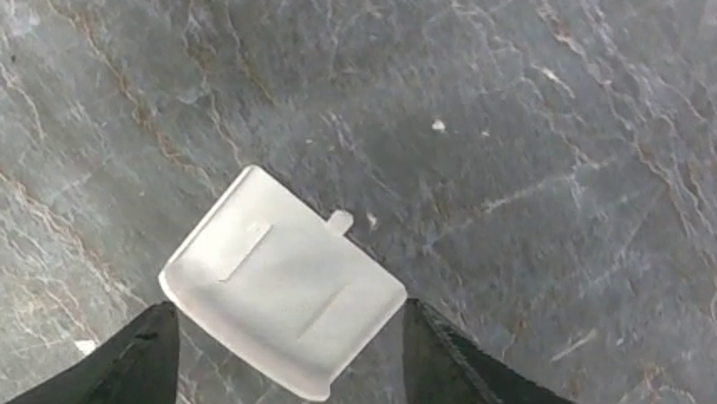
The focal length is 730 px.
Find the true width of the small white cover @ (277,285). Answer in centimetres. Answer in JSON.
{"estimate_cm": 4.8}

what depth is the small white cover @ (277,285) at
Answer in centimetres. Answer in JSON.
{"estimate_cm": 16.8}

